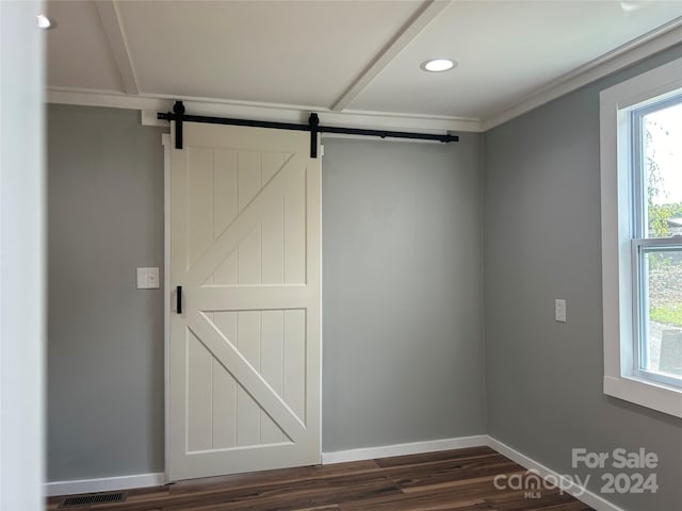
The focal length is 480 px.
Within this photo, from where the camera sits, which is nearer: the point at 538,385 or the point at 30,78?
the point at 30,78

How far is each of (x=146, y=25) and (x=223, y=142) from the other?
1035 millimetres

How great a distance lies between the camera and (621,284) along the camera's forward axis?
2.48 metres

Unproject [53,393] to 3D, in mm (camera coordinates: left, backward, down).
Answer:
(1727, -2896, 830)

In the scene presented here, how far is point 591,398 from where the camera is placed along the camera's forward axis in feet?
8.77

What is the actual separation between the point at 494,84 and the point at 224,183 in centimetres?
179

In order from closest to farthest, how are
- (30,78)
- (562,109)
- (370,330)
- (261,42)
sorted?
(30,78) → (261,42) → (562,109) → (370,330)

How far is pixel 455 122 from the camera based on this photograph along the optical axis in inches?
142

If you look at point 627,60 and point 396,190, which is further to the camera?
point 396,190

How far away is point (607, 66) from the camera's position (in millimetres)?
2533

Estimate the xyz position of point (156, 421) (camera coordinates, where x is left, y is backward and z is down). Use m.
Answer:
(1.16, -3.03, 1.04)

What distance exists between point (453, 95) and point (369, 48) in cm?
92

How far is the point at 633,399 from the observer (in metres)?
2.40

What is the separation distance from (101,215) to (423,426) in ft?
8.61

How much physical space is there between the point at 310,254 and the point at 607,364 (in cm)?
187

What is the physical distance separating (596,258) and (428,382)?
1486 millimetres

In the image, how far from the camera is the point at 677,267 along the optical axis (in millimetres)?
2307

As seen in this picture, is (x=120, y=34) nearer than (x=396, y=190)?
Yes

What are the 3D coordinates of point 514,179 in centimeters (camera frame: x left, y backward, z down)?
(-120, -334, -53)

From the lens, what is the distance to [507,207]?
341 cm

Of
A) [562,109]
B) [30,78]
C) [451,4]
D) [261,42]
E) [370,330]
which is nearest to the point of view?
[30,78]

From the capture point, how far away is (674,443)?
7.30 feet

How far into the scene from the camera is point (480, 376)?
3650 mm
